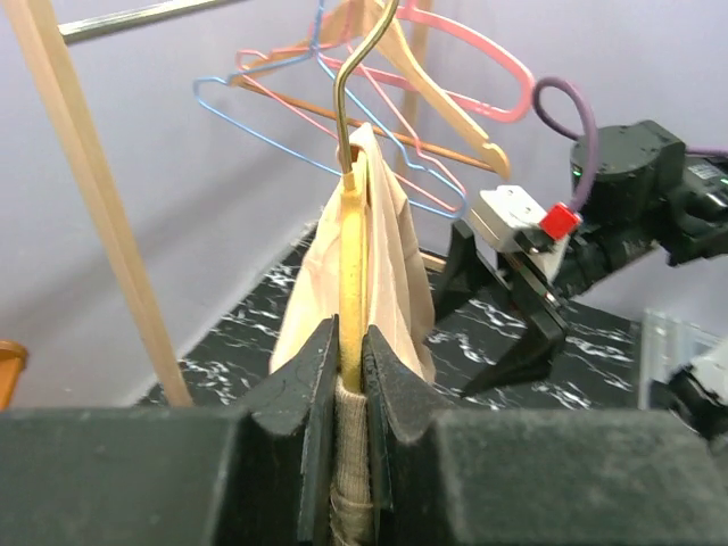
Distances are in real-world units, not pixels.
[request] Tell me the distance between the point at 692,317 and the point at 61,125. Roughly is fine. Use a full sentence.
[reply] Measured point to point, the point at 692,317 and the point at 61,125 are 42 inches apart.
[request] Tell me the distance between the point at 61,306 and the point at 228,198. Roughly is fine. Use a full sentence.
[reply] Measured point to point, the point at 61,306 and the point at 228,198 are 13 inches apart.
[request] Tell me the distance between the point at 694,402 and the point at 432,116. Roughly is fine. Use a full sentence.
[reply] Measured point to point, the point at 694,402 and the point at 432,116 are 25 inches apart.
